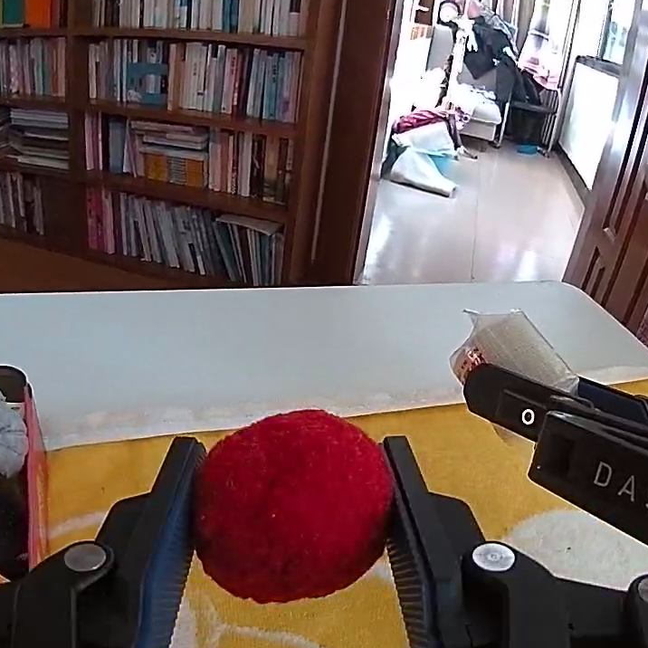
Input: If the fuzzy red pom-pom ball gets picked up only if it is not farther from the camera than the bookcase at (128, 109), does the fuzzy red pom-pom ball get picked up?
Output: Yes
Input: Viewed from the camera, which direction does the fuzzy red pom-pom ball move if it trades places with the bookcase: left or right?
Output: Left
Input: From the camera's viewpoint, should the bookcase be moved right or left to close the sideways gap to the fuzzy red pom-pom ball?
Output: Right
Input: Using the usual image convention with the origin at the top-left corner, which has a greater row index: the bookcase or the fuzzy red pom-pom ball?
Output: The fuzzy red pom-pom ball
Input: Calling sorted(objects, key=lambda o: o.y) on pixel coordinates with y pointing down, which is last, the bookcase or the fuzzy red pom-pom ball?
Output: The fuzzy red pom-pom ball
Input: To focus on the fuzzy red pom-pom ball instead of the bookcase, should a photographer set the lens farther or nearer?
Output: Nearer
